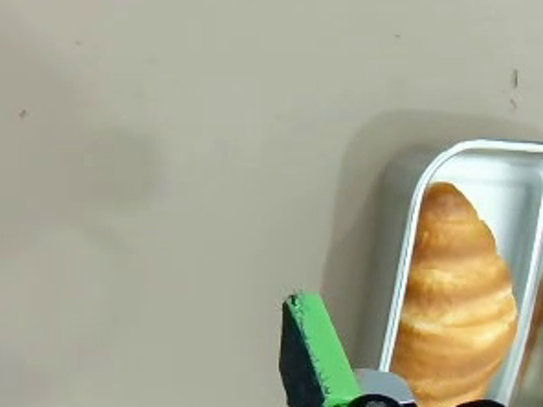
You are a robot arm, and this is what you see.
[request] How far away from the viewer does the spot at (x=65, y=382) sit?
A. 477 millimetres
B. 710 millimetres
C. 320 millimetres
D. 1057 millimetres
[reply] C.
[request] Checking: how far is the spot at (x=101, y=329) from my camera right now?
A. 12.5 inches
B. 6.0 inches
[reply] A.
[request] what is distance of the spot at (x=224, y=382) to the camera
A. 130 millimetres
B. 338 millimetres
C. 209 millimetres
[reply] B.
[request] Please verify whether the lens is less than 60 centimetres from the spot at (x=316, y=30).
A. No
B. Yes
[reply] B.
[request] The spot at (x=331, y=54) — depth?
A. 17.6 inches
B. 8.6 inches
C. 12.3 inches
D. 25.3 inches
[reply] C.
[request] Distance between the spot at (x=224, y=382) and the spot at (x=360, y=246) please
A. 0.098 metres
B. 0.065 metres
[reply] A.
